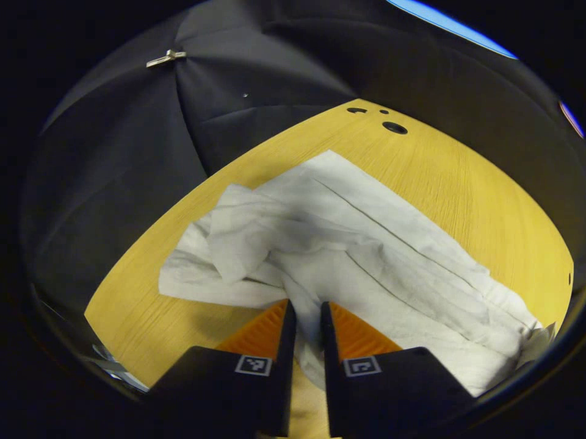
> how far the table near (456, 182) from the point at (286, 125)
1. 95 centimetres 2. 43 centimetres
2
> So how far away from us is the trousers near (347, 255) in this picture?
1. 27 centimetres 2. 48 centimetres 3. 15 centimetres 4. 9 centimetres
3
> Depth to the table near (456, 182), please.
1. 23 centimetres 2. 38 centimetres
1
